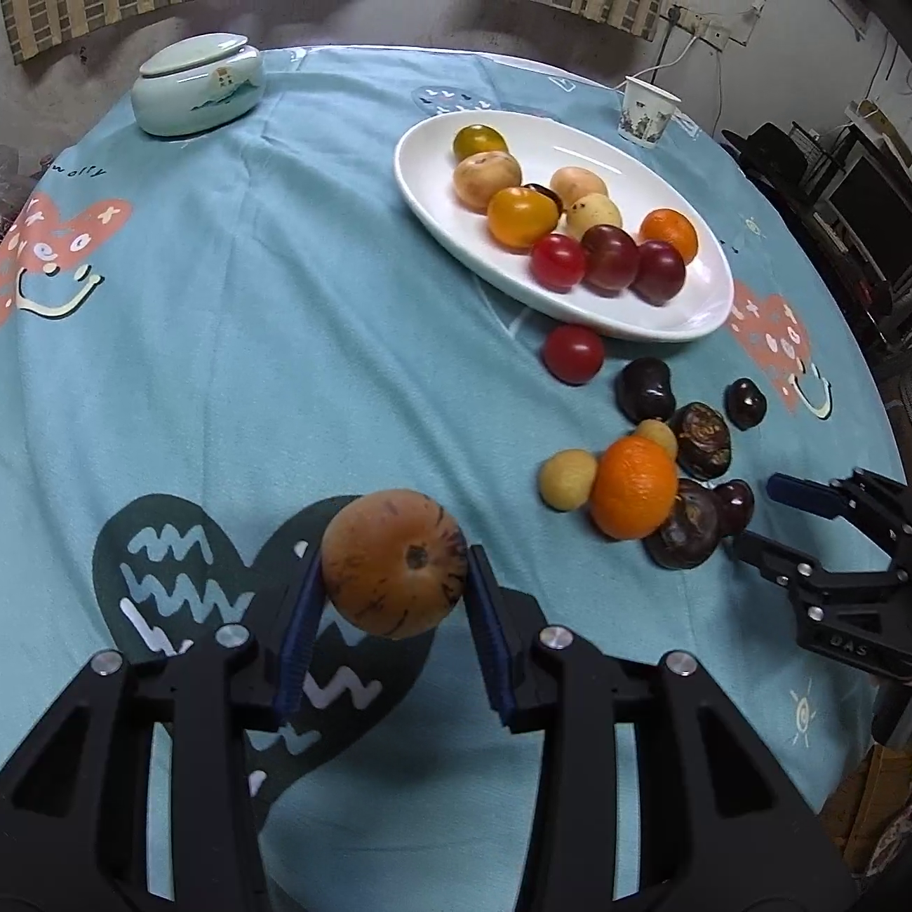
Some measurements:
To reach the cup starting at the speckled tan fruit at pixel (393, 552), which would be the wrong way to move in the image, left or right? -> left
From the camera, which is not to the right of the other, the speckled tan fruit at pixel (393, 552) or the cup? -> the speckled tan fruit
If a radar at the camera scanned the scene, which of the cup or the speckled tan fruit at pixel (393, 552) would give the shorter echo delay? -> the speckled tan fruit
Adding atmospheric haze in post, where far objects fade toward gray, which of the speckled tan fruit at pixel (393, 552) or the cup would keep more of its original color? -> the speckled tan fruit
